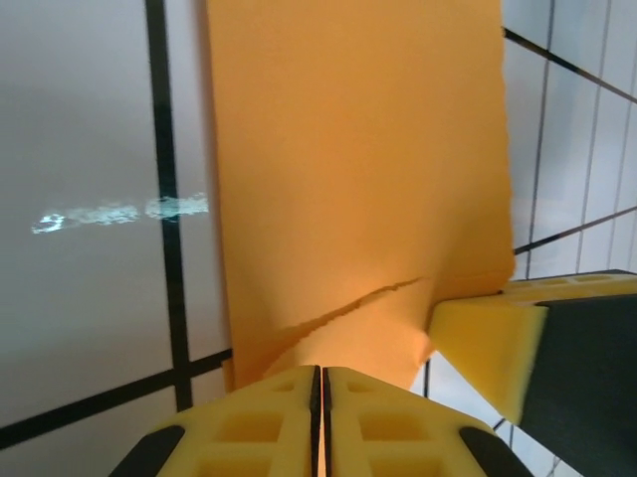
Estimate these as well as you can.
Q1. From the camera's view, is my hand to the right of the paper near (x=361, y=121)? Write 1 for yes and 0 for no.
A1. 0

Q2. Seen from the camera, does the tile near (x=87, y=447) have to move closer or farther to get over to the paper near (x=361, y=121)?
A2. farther

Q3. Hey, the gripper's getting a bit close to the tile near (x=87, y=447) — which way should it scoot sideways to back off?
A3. right

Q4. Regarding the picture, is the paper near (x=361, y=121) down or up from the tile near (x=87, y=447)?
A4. up

